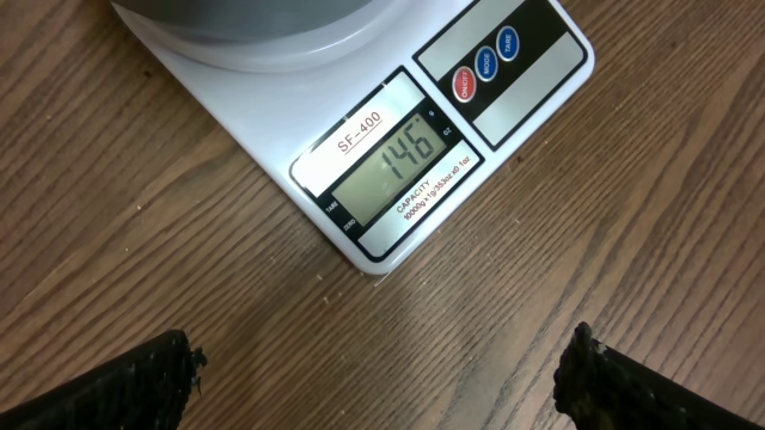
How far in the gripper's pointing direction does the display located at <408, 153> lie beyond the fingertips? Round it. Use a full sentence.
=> Projected onto the approach axis, the distance from the fingertips to the display located at <408, 153> comes to 9 cm.
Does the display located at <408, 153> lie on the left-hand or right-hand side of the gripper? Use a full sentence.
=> In the photo, the display located at <408, 153> is found to the right of the gripper.
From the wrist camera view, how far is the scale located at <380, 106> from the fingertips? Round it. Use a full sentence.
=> The distance from the fingertips to the scale located at <380, 106> is 11 cm.
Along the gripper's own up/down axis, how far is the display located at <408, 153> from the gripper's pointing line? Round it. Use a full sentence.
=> In tool coordinates, the vertical delta from the gripper's pointing axis to the display located at <408, 153> is 2 cm up.
